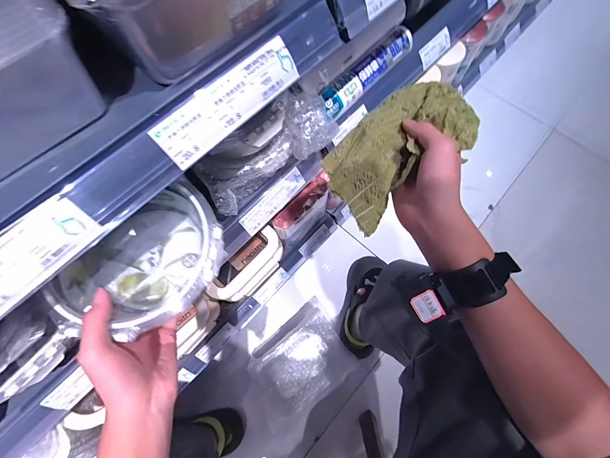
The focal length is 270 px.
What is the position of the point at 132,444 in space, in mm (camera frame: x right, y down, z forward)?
(-142, 178, 224)

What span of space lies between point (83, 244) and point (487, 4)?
0.829m

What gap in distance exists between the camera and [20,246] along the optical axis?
188mm

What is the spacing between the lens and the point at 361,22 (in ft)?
0.938

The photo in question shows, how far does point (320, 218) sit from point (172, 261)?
0.395m

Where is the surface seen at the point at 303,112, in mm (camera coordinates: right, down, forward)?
(-2, -154, 358)

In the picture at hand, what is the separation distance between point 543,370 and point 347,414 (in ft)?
2.025

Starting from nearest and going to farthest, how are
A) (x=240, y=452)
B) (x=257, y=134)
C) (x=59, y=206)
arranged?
(x=59, y=206) → (x=257, y=134) → (x=240, y=452)

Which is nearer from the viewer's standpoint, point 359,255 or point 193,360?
point 193,360

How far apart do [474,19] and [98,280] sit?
0.847 m

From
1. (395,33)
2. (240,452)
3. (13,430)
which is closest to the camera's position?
(13,430)

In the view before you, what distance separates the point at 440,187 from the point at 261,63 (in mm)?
194

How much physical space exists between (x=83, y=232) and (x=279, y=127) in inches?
8.76

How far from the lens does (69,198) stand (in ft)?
0.640

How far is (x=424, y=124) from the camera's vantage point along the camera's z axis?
0.261 meters

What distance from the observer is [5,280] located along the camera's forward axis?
18.9 cm

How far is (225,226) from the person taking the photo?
423mm

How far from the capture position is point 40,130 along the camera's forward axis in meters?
0.202

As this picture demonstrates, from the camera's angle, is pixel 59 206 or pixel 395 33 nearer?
pixel 59 206

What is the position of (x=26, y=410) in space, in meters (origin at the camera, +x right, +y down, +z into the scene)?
(-0.383, 0.250, 0.372)

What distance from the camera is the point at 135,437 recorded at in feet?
0.741

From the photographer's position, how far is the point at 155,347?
0.942ft

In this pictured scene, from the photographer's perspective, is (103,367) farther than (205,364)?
No
